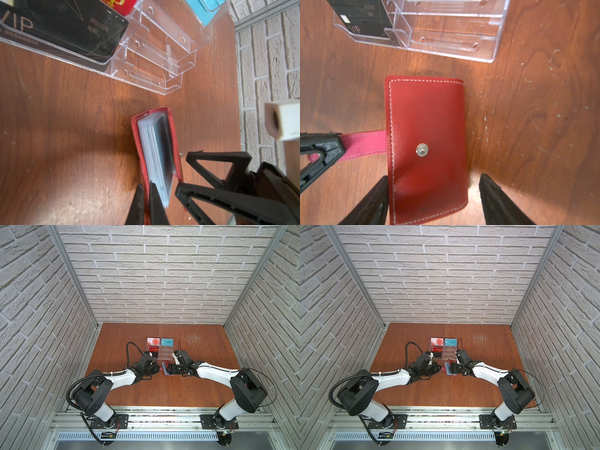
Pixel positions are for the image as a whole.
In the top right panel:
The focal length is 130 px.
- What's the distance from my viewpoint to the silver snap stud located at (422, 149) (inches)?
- 3.6 inches
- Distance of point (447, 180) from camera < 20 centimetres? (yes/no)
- yes
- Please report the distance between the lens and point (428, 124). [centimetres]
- 9.3 centimetres
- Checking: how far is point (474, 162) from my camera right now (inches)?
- 5.2 inches
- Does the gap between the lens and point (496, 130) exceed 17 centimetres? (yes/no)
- no
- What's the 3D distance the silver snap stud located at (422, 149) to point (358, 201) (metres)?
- 0.171 metres
